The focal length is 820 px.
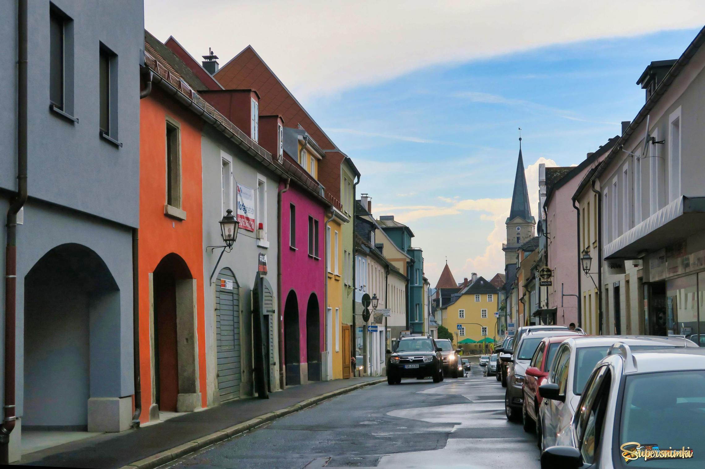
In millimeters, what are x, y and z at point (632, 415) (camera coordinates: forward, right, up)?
(4227, 1438, -927)

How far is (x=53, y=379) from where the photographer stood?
12.5 meters

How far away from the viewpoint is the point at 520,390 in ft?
44.2

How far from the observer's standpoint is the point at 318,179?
123 ft

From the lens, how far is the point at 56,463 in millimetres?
9203

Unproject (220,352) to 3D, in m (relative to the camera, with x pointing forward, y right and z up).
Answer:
(18.00, -2.89, -2.59)

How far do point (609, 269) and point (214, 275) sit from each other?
1351 centimetres

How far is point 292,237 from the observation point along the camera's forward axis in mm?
26750

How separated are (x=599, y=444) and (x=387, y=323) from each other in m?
54.9

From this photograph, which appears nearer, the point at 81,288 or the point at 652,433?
the point at 652,433

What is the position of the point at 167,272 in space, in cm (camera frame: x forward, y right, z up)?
(1628, -367, -75)

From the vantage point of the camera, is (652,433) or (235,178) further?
(235,178)

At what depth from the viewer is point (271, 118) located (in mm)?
25406

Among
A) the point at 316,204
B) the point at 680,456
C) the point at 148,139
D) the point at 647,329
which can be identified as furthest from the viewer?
the point at 316,204

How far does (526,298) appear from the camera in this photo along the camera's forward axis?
2830 inches

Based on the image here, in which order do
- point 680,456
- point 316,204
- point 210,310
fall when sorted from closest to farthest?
point 680,456
point 210,310
point 316,204

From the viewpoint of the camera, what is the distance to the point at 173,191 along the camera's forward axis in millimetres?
15805

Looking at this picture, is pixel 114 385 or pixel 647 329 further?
pixel 647 329

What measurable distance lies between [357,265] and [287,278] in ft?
61.1

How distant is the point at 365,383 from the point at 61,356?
1821 cm

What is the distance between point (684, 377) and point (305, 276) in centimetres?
2442

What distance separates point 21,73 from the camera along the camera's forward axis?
9.76 metres

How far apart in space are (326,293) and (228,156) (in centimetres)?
1401
